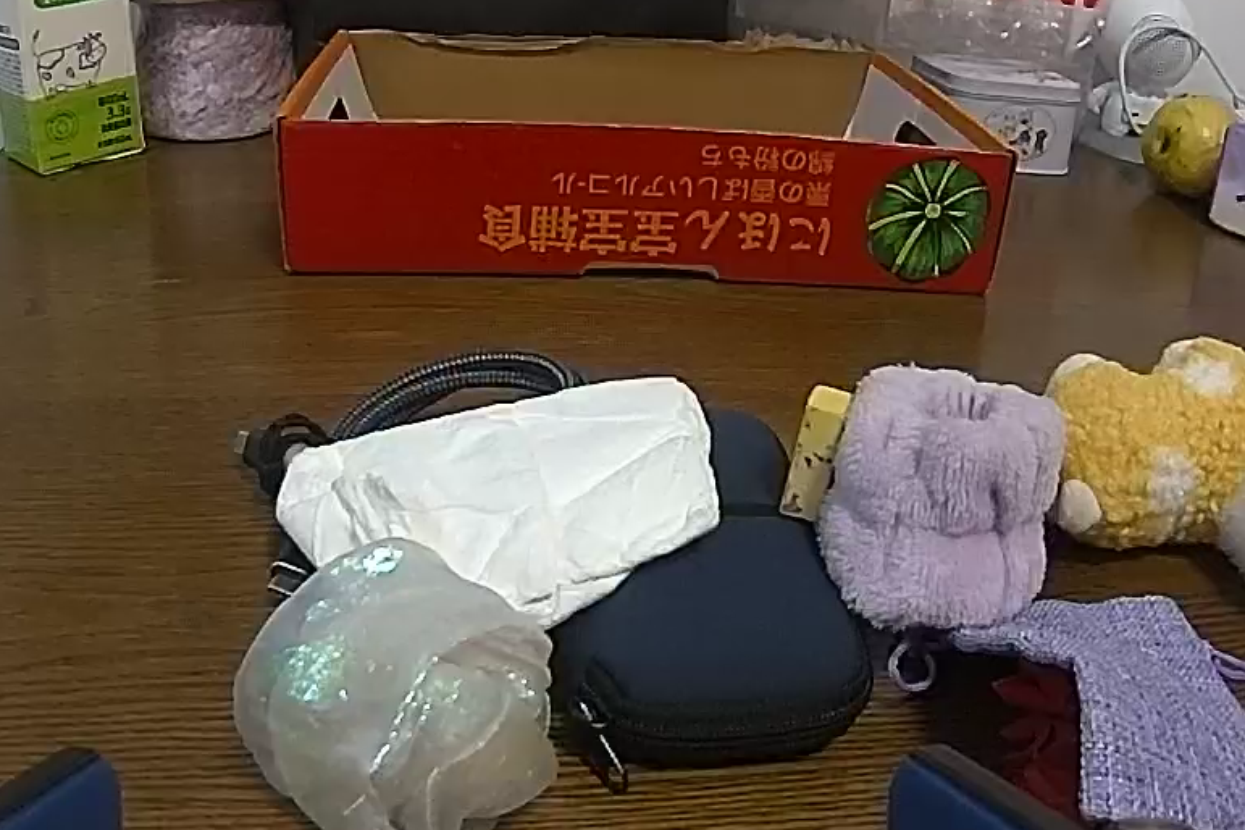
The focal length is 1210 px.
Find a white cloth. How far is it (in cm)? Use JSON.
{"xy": [514, 485], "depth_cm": 30.8}
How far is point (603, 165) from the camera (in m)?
0.501
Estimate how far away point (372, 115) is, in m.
0.704
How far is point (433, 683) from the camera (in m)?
0.218
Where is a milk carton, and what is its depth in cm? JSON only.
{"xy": [62, 8], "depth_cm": 64.0}
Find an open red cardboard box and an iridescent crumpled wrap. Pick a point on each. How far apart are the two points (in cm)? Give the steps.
Open red cardboard box: pixel (643, 202), depth ≈ 51.0 cm
Iridescent crumpled wrap: pixel (393, 703), depth ≈ 21.7 cm
Gap in the image plane ≈ 17.5 cm
Depth gap = 51.0 − 21.7 = 29.3 cm
Distance = √(gap in the image plane² + depth gap²) = √(17.5² + 29.3²) = 34.1 cm
